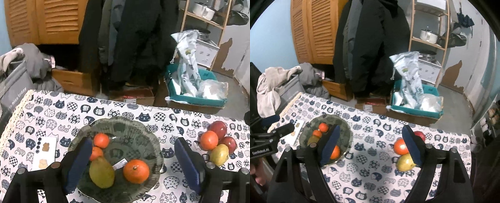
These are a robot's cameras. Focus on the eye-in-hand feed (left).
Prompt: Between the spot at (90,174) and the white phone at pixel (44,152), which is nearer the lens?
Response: spot at (90,174)

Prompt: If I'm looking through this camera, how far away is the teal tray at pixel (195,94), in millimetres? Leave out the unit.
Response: 615

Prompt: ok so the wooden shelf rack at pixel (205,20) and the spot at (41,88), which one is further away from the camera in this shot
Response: spot at (41,88)

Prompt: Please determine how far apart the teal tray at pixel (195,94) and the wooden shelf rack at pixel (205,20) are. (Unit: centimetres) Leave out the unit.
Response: 48

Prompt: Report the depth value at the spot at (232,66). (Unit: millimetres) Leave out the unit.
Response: 1410

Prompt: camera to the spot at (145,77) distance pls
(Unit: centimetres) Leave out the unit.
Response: 95

